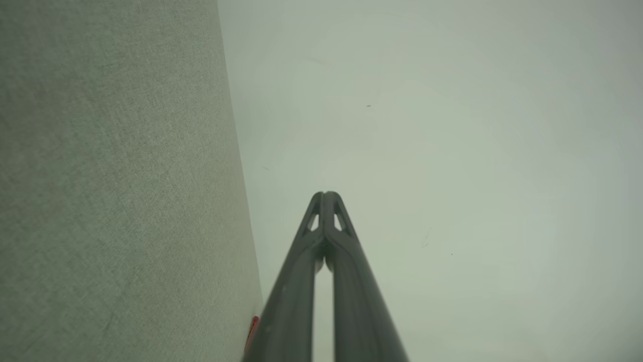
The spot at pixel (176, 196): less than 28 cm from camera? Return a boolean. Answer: True
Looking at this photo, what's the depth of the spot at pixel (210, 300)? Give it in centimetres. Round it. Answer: 30
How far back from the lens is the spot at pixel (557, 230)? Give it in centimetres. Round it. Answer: 63
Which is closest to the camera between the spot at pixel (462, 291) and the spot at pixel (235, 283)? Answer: spot at pixel (235, 283)
